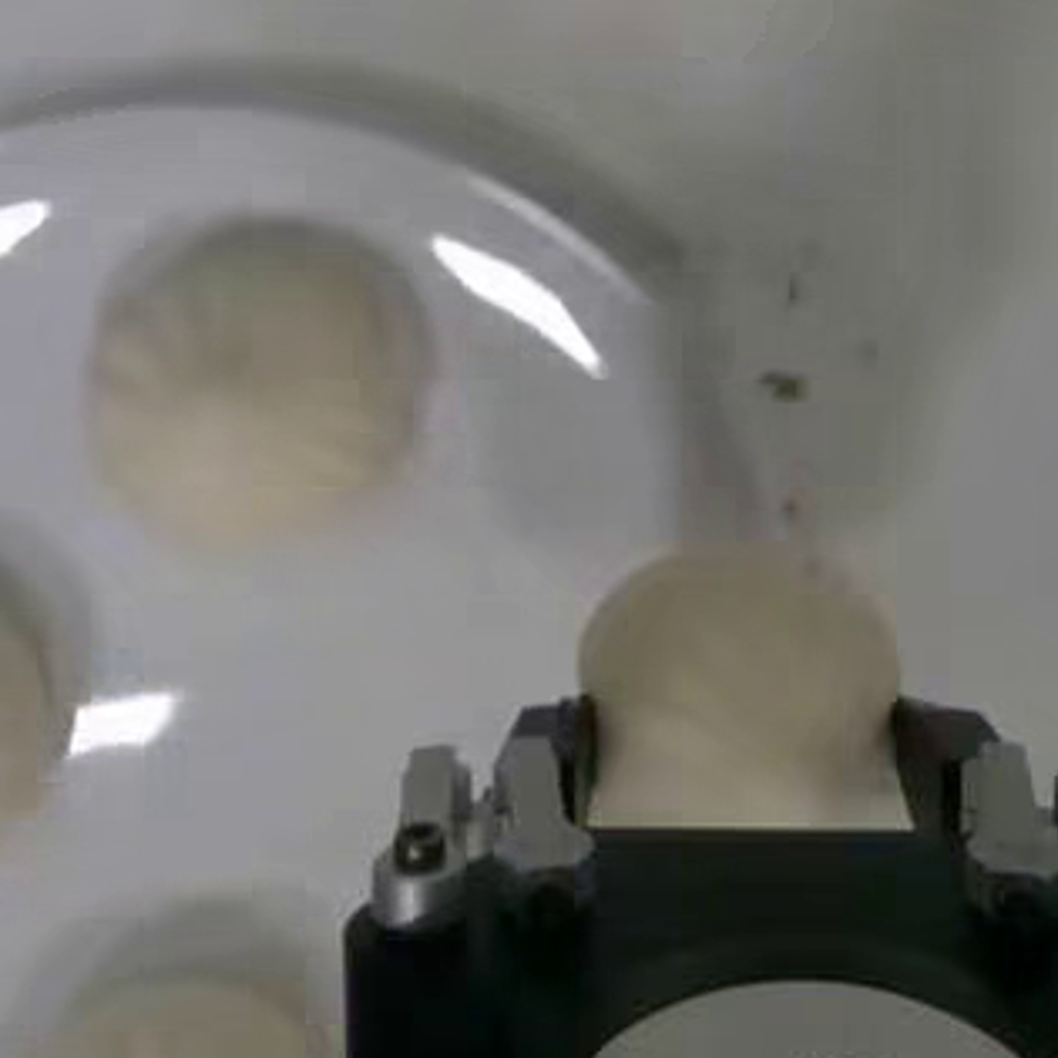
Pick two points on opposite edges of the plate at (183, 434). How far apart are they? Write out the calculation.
Physical size ~ 25.9 cm
Endpoints: (183, 105), (183, 968)
Size in the image = 968 - 105 = 863 px
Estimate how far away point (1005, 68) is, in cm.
41.2
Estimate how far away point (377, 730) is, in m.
0.341
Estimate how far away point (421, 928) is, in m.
0.143
